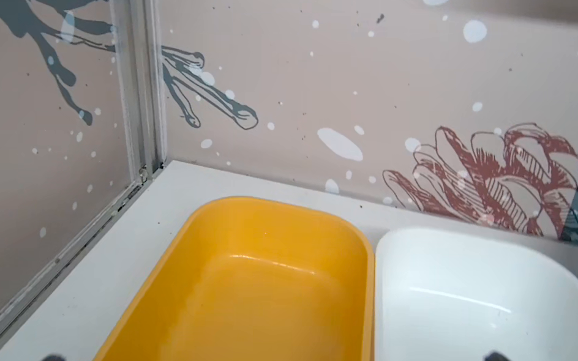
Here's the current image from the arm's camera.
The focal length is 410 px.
Prompt: Any idea how far the white tub near (479, 318) is from the yellow tub near (231, 336)?
1) 0.442 m
2) 0.221 m
Response: 2

Prompt: Any idea how far the spot at pixel (412, 45) is from the spot at pixel (109, 182)?
1) 0.417 m
2) 0.220 m
Response: 1

Prompt: Any idea how far the spot at pixel (304, 165) is from the spot at pixel (447, 77)?
1) 0.208 m
2) 0.047 m
3) 0.435 m
4) 0.099 m
Response: 1

Prompt: Any idea how far the spot at pixel (186, 319) is from the spot at pixel (388, 14)?
1) 0.363 m
2) 0.710 m
3) 1.388 m
Response: 1

Prompt: Could you figure out which of the spot at pixel (447, 77) and the spot at pixel (186, 319) is farther away?
1) the spot at pixel (186, 319)
2) the spot at pixel (447, 77)
Response: 2

Prompt: How far is the yellow tub near (231, 336) from me, looking through this camera?
1) 0.362 m
2) 0.200 m
3) 0.656 m
Response: 1

